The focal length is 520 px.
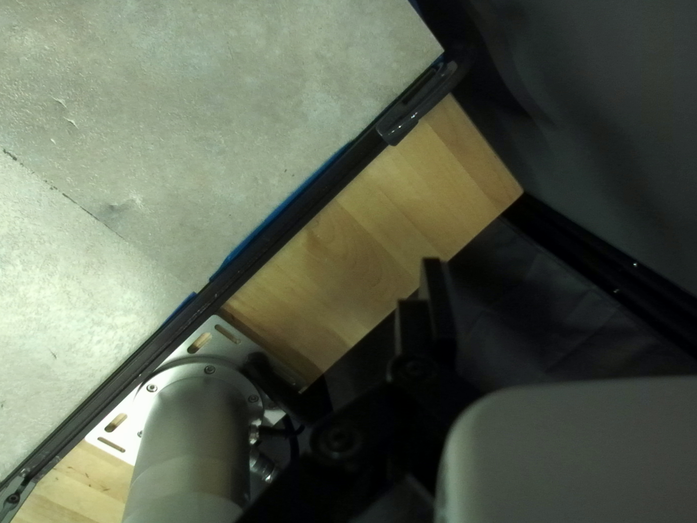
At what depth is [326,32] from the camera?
41.3cm

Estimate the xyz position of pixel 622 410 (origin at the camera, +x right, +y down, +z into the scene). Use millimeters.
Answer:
(41, 22, 75)

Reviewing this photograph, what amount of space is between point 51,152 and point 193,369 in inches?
8.84

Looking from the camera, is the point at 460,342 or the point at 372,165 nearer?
the point at 372,165

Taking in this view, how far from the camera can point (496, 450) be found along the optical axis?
7.1 centimetres

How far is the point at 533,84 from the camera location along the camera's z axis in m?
0.51

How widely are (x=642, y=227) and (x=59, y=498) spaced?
0.66 metres

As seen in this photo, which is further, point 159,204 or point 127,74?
point 159,204

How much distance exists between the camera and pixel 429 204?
0.49 meters

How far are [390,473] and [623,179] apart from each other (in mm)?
476

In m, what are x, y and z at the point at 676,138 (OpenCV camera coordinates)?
(0.242, -0.091, 0.372)

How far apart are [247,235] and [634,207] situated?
0.38 meters

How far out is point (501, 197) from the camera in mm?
502

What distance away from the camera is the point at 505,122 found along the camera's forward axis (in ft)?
2.16

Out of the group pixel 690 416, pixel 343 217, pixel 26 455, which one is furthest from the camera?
pixel 26 455

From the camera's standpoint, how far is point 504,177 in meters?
0.49

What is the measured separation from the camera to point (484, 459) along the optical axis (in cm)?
7.1

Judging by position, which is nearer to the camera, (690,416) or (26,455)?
(690,416)

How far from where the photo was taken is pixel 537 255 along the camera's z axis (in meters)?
0.72

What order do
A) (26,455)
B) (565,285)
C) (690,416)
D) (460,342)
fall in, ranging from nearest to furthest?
(690,416) → (26,455) → (565,285) → (460,342)

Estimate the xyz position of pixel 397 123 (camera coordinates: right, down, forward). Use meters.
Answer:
(0.041, -0.115, 0.430)

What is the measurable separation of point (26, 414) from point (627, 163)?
0.60 meters

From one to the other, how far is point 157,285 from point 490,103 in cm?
45.7
